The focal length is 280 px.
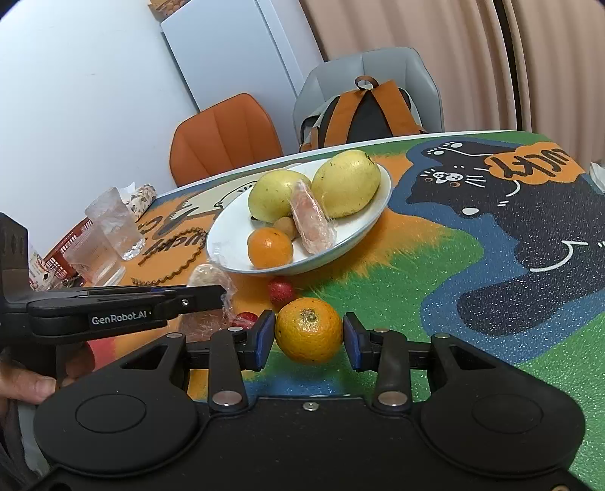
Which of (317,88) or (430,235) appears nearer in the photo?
(430,235)

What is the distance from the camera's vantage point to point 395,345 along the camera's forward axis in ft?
0.28

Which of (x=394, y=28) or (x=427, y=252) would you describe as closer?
(x=427, y=252)

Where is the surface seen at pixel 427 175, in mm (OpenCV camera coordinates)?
(146, -92, 325)

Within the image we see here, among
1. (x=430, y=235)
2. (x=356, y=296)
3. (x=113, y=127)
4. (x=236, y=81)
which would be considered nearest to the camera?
(x=356, y=296)

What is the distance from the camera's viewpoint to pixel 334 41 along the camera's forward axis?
3.872 feet

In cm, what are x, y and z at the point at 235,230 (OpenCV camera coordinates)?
(-9.0, -2.2, 32.7)

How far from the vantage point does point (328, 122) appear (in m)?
0.73

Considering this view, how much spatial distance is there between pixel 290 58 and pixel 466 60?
890 mm

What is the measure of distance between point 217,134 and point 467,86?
1.26 meters

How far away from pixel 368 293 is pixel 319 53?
146.7cm

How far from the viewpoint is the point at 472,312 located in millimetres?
169

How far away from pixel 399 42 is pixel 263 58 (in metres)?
0.71

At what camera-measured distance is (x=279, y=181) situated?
0.29 meters

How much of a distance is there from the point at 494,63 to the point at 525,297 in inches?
57.69

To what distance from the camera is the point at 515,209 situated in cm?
22.5

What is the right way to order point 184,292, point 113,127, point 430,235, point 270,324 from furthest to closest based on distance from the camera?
point 113,127, point 430,235, point 184,292, point 270,324

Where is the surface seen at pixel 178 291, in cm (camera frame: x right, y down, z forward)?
(-9.0, 2.9, 17.6)

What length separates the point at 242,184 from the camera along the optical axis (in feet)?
1.72

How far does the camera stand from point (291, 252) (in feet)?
0.83

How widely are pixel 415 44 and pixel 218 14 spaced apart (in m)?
0.93

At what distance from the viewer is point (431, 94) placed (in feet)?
2.02

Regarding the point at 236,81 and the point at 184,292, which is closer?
the point at 184,292
